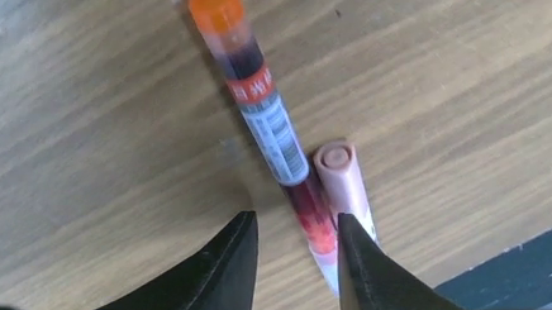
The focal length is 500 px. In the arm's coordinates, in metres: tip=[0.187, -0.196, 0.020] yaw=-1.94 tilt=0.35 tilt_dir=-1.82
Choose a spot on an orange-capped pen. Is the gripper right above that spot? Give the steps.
Orange-capped pen: pixel (263, 123)
Where the gripper would land: (293, 215)
Error right in the image ≈ -0.006 m
Error up in the image ≈ 0.044 m
Image right, in the arm's axes = (cos(yaw), sin(yaw)) = (cos(-1.94), sin(-1.94)) = (-0.361, -0.933)
Image up, in the arm's axes = (-sin(yaw), cos(yaw)) = (0.933, -0.361)
Move = error right × image right + error up × image up = -0.006 × (-0.361, -0.933) + 0.044 × (0.933, -0.361) = (0.043, -0.010) m
Target = tip + move = (0.187, -0.196) + (0.043, -0.010) = (0.230, -0.206) m
Distance to move = √(0.043² + (-0.010)²) = 0.044 m
Lined up (within 0.02 m)? 0.044 ≥ 0.02, so no
